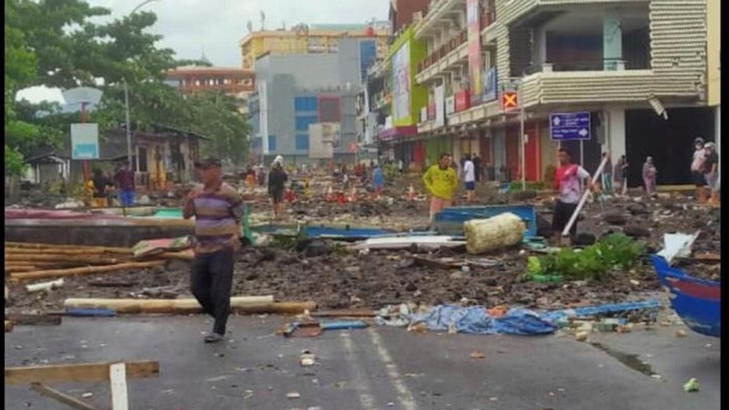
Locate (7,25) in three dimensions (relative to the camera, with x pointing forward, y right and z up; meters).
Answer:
(30.69, -9.47, 4.75)

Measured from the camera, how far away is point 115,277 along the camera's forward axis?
1577 cm

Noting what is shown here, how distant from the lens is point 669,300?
1075 cm

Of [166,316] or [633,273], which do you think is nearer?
[166,316]

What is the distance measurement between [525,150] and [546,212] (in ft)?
85.0

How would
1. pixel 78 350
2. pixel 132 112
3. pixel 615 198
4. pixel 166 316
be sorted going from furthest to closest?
pixel 132 112
pixel 615 198
pixel 166 316
pixel 78 350

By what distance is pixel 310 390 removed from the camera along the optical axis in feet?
26.9

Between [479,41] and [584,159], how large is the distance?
40.1ft

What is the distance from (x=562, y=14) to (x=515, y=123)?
996 centimetres

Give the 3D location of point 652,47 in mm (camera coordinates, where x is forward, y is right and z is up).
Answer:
(41188, 10243, 5603)

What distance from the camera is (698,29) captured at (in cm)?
4103

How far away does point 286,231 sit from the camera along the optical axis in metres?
21.1

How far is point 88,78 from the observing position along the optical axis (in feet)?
143

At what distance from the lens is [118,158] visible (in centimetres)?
4472

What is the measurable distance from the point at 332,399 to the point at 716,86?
113ft

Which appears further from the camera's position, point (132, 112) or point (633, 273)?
point (132, 112)

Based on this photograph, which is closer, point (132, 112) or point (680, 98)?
point (680, 98)

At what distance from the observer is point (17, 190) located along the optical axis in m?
40.5

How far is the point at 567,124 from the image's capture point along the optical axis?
30.0 meters

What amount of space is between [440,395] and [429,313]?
3.61m

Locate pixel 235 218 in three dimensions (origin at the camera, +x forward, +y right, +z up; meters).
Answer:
(10.76, -1.20, -0.12)

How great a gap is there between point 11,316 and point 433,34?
6477 centimetres

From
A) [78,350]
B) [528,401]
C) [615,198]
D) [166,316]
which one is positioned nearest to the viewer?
[528,401]
